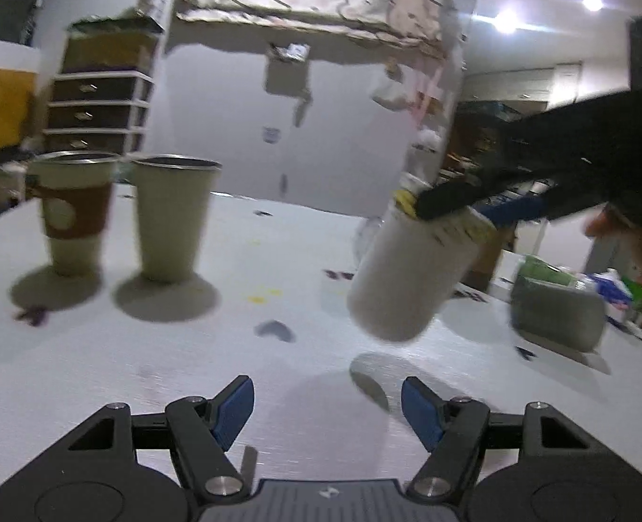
From the viewpoint of this photo, point 95,112 is 0.895 m away.
Of the brown sleeve at 74,206 and the white table at 91,381, the one nearer the lens is the white table.
In this image, the depth of point 262,368 is roughly 0.221 m.
The depth of point 57,228 is 0.247 m.
